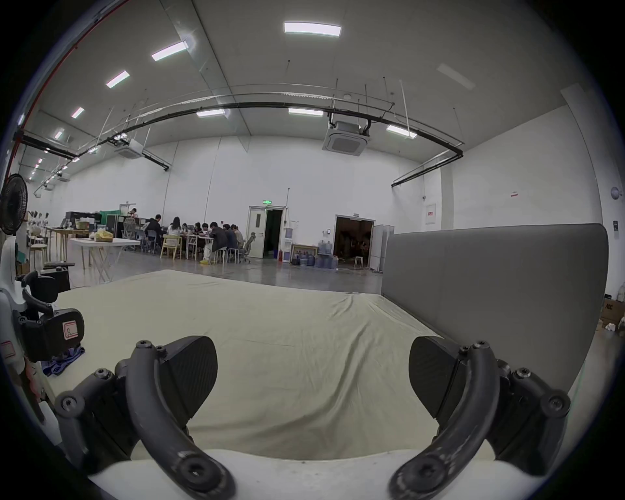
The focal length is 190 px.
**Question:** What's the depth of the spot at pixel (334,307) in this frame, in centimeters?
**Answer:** Close to 109.0cm.

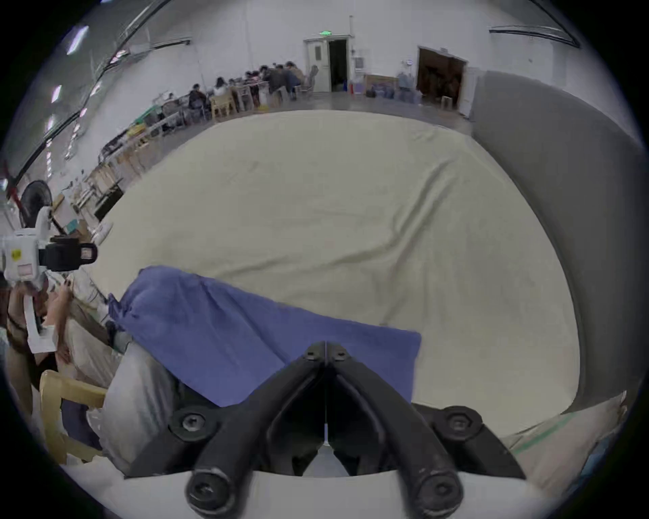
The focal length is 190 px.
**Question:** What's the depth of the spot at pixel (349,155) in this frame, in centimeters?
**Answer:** Close to 56.8cm.

